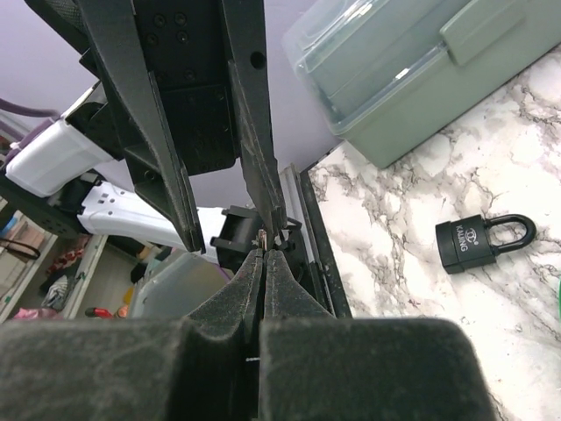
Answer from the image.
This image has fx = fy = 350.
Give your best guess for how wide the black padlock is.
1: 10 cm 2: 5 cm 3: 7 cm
2
